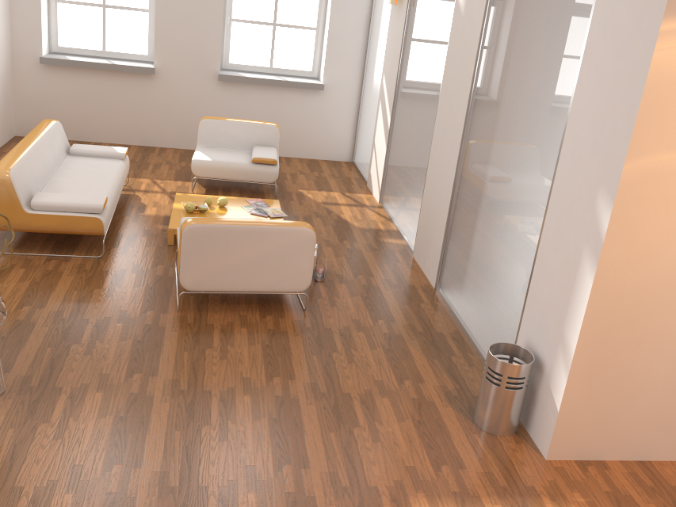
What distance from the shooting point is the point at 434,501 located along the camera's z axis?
10.9ft

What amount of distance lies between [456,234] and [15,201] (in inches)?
130

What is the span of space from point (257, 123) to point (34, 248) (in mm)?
3100

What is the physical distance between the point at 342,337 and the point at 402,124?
2978 mm

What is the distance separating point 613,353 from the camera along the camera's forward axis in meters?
3.55

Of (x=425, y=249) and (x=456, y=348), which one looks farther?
(x=425, y=249)

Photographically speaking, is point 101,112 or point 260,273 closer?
point 260,273

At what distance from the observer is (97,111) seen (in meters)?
8.69

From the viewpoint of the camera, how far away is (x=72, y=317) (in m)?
4.56

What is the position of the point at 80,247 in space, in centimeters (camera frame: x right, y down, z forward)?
(-208, -5, 565)

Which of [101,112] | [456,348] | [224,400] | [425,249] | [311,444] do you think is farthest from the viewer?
[101,112]

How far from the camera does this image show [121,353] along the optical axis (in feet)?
13.8

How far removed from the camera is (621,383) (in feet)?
11.9

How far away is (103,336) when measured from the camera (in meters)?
4.38

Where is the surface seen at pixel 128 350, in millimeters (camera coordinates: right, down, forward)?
(-1270, 589, 4264)

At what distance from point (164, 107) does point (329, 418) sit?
19.8 ft

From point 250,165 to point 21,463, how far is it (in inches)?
179

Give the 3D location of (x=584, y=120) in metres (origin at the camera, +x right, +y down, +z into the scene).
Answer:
(1.23, -0.67, 3.52)

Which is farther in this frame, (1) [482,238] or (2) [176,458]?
(1) [482,238]

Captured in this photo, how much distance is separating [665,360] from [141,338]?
3.01 metres

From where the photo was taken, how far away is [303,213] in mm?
7128

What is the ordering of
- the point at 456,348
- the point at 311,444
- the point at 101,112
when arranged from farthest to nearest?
the point at 101,112, the point at 456,348, the point at 311,444

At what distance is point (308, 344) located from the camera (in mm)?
4598
